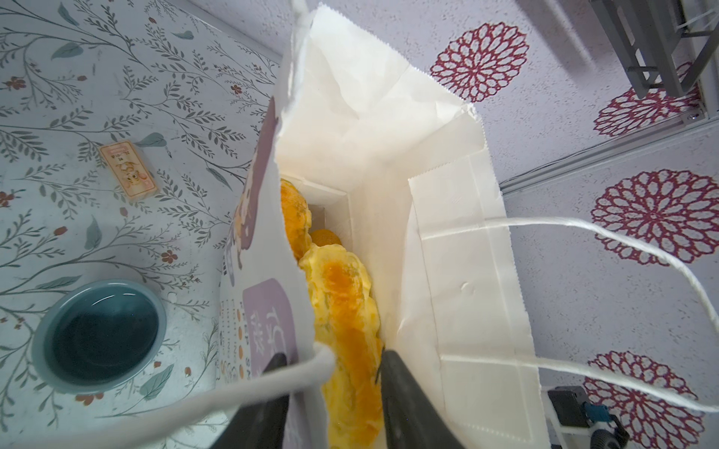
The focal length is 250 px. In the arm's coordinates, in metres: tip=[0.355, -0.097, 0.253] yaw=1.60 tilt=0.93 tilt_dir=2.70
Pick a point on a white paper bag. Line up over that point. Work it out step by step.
White paper bag: pixel (373, 139)
Going straight down, the gripper lands at: (336, 367)
Error right in the picture ~ 0.046 m
Error up in the picture ~ 0.127 m
Picture right, in the arm's axes = (cos(yaw), sin(yaw)) = (cos(1.60), sin(1.60)) = (-0.029, 1.000)
Picture up, in the arm's axes = (-sin(yaw), cos(yaw)) = (-1.000, -0.029)
Move = error right * picture right + error up * picture up = 0.046 * (-0.029, 1.000) + 0.127 * (-1.000, -0.029) = (-0.128, 0.042) m
Target = tip + move = (0.355, -0.097) + (-0.128, 0.042) = (0.227, -0.055) m
Length of the move = sqrt((-0.128)**2 + 0.042**2) = 0.135 m
Lined up already (within 0.02 m)? 0.135 >= 0.02, so no
